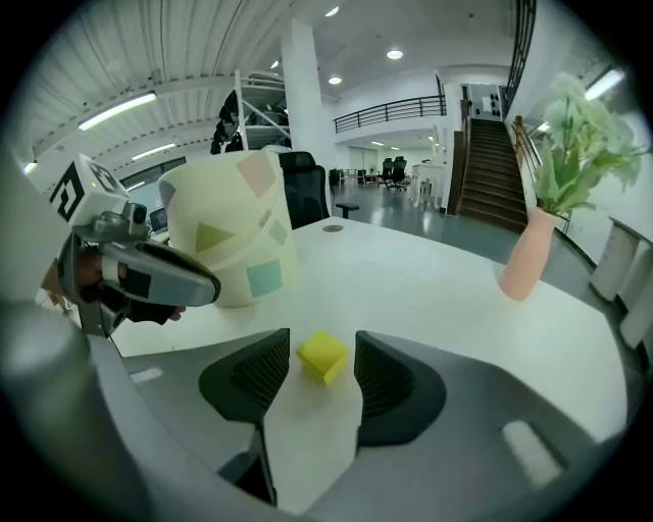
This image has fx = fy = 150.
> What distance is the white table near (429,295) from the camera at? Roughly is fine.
The camera is 0.18 m from the white table near (429,295).
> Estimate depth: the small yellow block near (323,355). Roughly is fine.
Approximately 0.10 m.
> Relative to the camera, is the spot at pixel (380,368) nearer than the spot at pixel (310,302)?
Yes
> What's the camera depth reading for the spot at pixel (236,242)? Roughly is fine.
Close to 0.15 m.
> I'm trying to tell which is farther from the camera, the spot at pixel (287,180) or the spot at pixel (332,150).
The spot at pixel (332,150).
